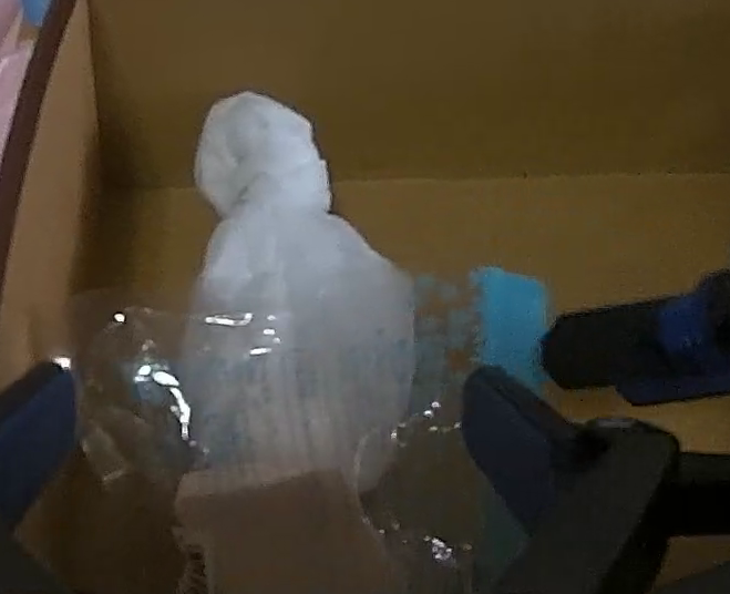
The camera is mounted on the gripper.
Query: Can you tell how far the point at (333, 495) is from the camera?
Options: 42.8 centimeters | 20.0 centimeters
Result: 20.0 centimeters
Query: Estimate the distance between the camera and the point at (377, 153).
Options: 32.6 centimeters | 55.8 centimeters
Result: 32.6 centimeters
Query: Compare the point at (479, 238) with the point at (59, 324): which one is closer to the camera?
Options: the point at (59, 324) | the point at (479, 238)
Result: the point at (59, 324)
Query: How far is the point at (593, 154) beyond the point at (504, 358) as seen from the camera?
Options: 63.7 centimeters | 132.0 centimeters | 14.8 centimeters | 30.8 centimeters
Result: 14.8 centimeters
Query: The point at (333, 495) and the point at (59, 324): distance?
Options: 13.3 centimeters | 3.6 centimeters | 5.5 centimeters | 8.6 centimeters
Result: 8.6 centimeters
